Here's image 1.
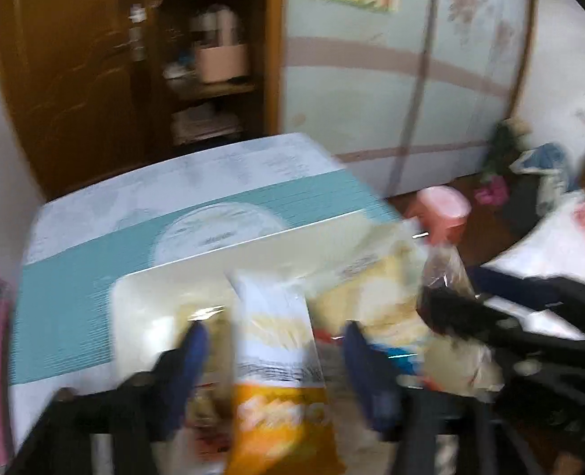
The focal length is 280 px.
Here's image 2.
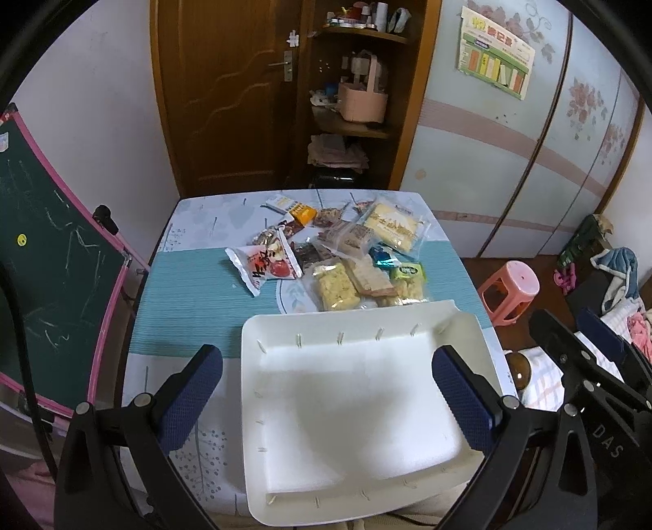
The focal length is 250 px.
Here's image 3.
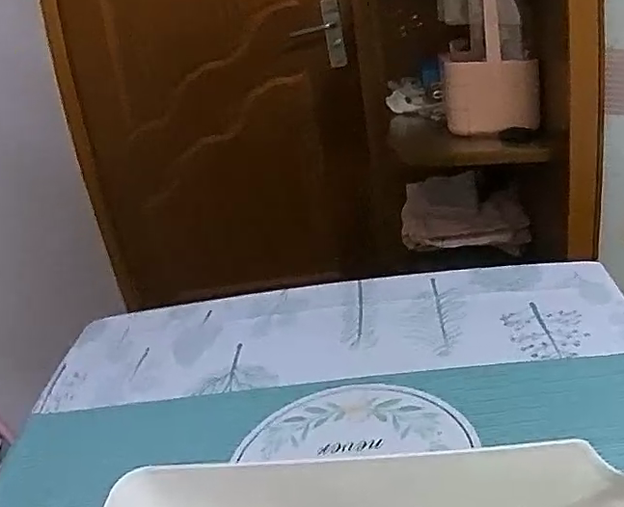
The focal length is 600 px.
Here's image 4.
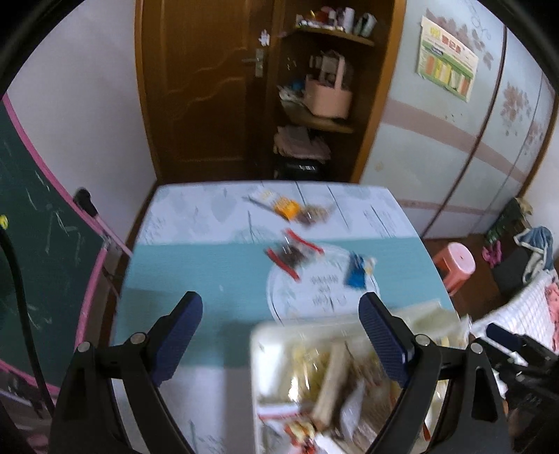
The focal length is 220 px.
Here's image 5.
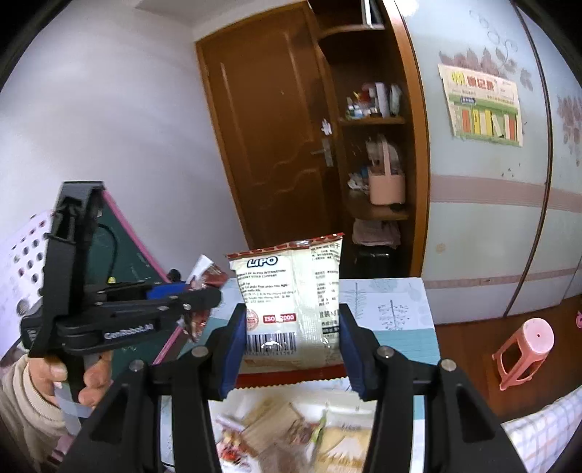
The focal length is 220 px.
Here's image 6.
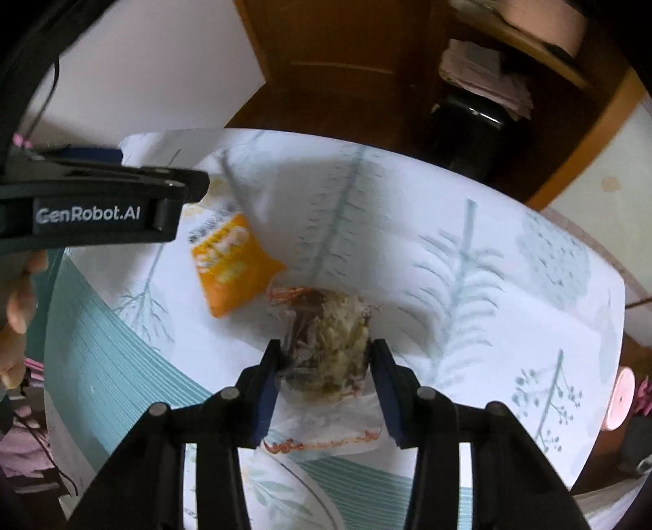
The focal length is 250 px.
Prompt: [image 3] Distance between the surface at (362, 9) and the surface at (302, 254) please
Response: The distance separating the surface at (362, 9) and the surface at (302, 254) is roughly 752 millimeters.

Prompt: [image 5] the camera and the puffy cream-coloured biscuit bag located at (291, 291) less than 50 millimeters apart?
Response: no

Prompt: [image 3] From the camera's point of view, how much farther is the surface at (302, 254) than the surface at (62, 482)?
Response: The depth of the surface at (302, 254) exceeds that of the surface at (62, 482) by 1316 millimeters.

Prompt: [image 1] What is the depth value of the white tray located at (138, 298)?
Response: The white tray located at (138, 298) has a depth from the camera of 241 millimeters.

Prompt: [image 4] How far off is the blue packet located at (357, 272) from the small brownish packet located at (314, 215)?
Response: The 3D distance between the small brownish packet located at (314, 215) and the blue packet located at (357, 272) comes to 145 millimeters.

